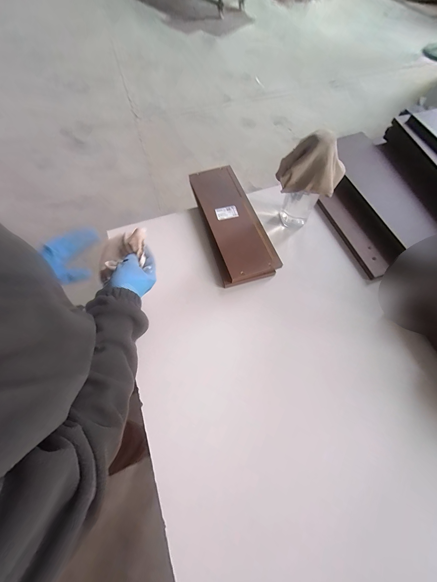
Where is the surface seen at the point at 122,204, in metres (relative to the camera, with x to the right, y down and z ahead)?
(-0.837, -0.751, 2.070)

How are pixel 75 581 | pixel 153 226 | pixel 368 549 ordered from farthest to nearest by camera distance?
pixel 75 581
pixel 153 226
pixel 368 549

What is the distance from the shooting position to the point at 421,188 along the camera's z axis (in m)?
0.762

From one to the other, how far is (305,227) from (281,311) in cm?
26.7

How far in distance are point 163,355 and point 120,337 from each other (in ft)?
1.204

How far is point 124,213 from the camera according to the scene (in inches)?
81.44

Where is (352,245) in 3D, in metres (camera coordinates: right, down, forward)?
(0.380, -0.130, 0.675)

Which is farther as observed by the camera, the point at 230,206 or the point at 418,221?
the point at 418,221

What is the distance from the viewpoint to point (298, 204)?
68.6 centimetres

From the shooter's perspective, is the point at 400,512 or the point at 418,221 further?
the point at 418,221

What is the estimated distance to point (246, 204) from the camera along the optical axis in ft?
2.322

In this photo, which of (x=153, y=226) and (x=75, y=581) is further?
(x=75, y=581)

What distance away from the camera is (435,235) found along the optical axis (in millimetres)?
742

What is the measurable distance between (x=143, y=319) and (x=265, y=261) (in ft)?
1.175

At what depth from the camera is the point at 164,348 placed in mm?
697

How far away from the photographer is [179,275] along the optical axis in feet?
2.245

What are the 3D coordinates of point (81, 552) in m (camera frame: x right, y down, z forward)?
(-0.608, 1.160, 1.053)

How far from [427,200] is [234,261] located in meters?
0.675

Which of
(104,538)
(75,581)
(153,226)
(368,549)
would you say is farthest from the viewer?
(104,538)

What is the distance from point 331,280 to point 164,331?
0.487m

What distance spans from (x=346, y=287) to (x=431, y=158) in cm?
52.7

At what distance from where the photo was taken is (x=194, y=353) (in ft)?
2.303

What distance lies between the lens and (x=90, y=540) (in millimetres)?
1087
